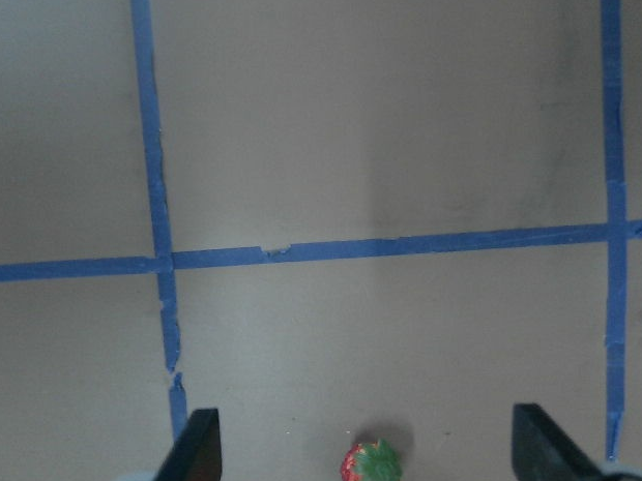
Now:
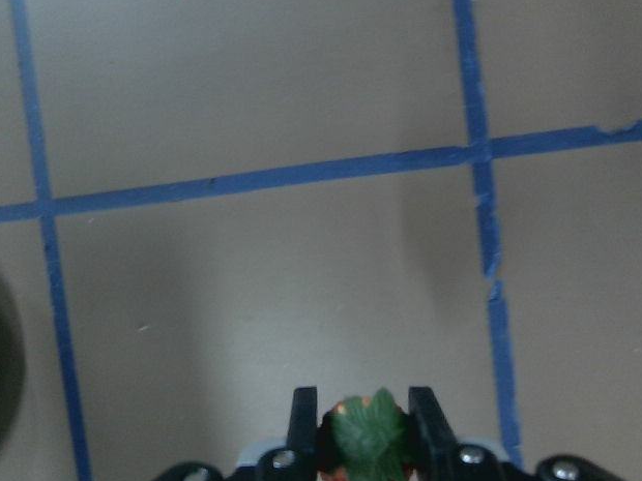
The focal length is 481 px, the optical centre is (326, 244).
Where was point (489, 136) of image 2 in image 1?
[171, 250]
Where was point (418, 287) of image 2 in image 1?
[112, 375]
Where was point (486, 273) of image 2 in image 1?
[168, 367]
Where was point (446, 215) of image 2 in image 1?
[136, 315]
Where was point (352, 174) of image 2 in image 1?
[55, 274]
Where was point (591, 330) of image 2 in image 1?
[253, 417]
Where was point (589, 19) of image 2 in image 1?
[255, 157]
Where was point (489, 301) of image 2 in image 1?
[170, 390]
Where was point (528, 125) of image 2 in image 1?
[204, 243]
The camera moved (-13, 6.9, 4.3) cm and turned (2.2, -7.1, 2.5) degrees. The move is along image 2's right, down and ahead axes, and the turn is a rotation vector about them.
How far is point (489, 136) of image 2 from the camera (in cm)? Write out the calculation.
Match in image 1: (171, 250)
Lens distortion: small
Corrected for the turn = (171, 250) rotated by (-2.2, 7.1, -2.5) degrees = (235, 273)
Parallax in x = 235 - 489 = -254 px
Pixels from centre = 235 - 326 = -91 px
Depth = (focal length × move right - pixels from centre × move ahead) / parallax = (481 × (-13) - (-91) × 4.3) / (-254) = (-6253 - (-391.3)) / (-254) = -5861.7 / (-254) = 23.1 cm
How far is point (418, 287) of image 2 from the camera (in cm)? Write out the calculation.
Match in image 1: (112, 375)
Lens distortion: small
Corrected for the turn = (112, 375) rotated by (-2.2, 7.1, -2.5) degrees = (184, 396)
Parallax in x = 184 - 418 = -234 px
Pixels from centre = 184 - 326 = -142 px
Depth = (focal length × move right - pixels from centre × move ahead) / parallax = (481 × (-13) - (-142) × 4.3) / (-234) = (-6253 - (-610.6)) / (-234) = -5642.4 / (-234) = 24.1 cm
